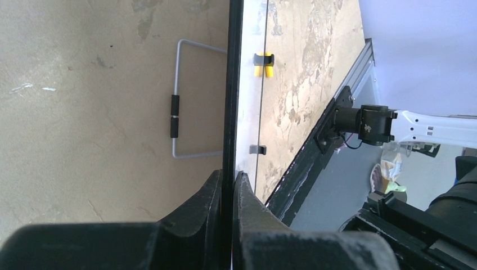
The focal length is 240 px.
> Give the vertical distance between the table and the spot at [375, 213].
It's 240mm up.
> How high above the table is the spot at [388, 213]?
It's 248mm up.
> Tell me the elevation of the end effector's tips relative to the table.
The drop is 181mm.
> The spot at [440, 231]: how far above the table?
Its height is 278mm.
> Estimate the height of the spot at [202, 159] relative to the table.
It's 0mm up.
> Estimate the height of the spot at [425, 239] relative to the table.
Its height is 271mm.
